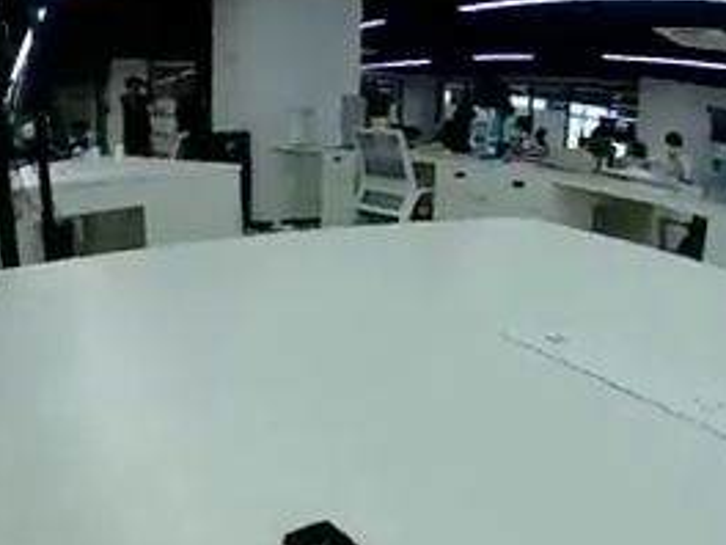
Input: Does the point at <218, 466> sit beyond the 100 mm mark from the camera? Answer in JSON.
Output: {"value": true}
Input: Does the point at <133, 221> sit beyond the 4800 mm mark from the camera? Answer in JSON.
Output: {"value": false}
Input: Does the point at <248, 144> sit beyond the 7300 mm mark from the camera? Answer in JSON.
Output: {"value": false}
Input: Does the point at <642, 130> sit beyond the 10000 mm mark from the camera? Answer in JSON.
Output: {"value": false}
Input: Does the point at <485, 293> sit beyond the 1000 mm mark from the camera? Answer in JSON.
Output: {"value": false}
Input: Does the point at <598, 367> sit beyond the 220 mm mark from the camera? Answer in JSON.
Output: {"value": true}
